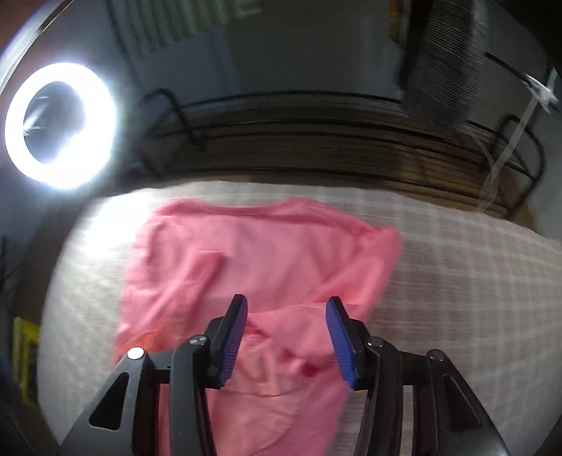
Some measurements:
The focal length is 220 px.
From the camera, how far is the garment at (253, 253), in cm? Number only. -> 22.4
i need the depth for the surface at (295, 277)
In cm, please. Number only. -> 20.4
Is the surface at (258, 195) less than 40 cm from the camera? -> yes
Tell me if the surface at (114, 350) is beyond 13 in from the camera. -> no
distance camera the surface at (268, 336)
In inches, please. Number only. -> 6.8
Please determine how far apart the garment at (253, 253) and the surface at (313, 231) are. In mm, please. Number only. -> 67
